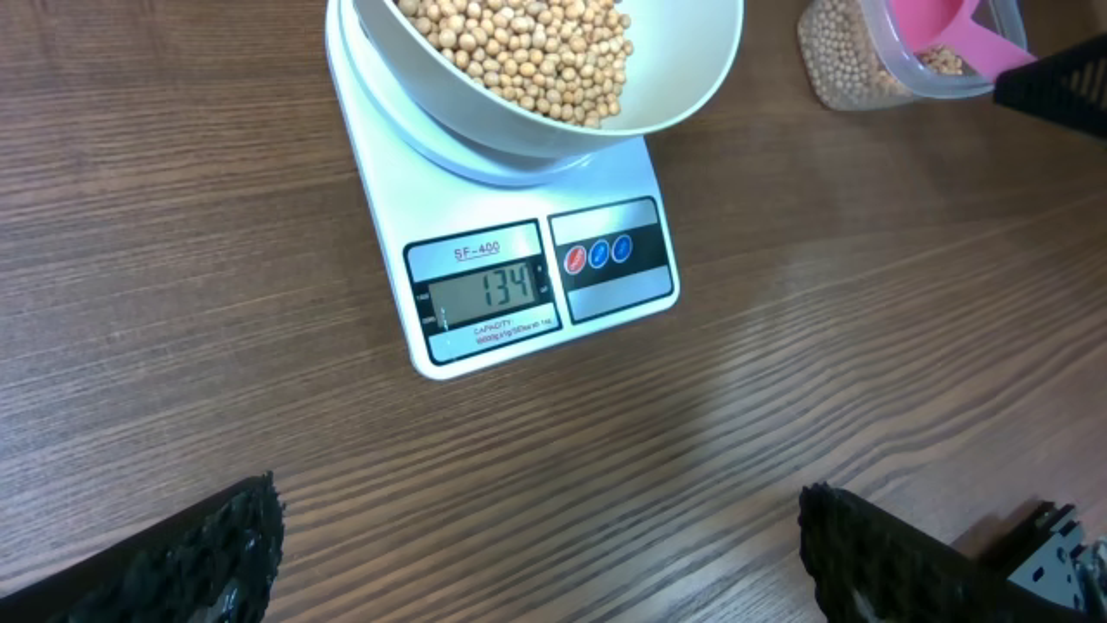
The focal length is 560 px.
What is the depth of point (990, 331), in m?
0.463
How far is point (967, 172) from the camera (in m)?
0.482
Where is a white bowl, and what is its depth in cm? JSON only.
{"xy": [685, 33], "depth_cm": 25.8}
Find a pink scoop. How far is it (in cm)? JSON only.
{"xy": [962, 35], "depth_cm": 33.4}
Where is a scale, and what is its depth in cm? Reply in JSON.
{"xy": [528, 244], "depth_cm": 27.0}
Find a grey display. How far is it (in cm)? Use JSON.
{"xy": [486, 293], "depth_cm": 26.0}
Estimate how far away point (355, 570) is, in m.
0.236
